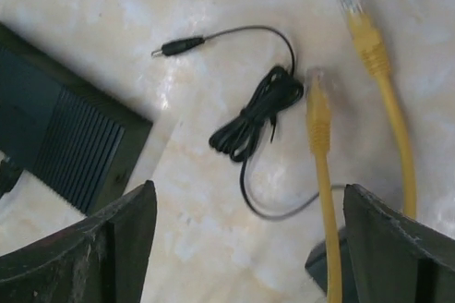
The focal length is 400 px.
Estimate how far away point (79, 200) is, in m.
0.240
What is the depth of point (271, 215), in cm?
23.2
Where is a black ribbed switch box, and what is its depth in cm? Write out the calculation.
Position in the image: (65, 130)
Endpoints: (8, 155), (65, 67)
Size in pixels = sqrt((65 - 8)**2 + (155 - 67)**2) = 105 px
Physical size ~ 6.8 cm
Depth = focal length * physical size / size in pixels = 400 * 6.8 / 105 = 25.9 cm
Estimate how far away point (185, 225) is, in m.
0.252
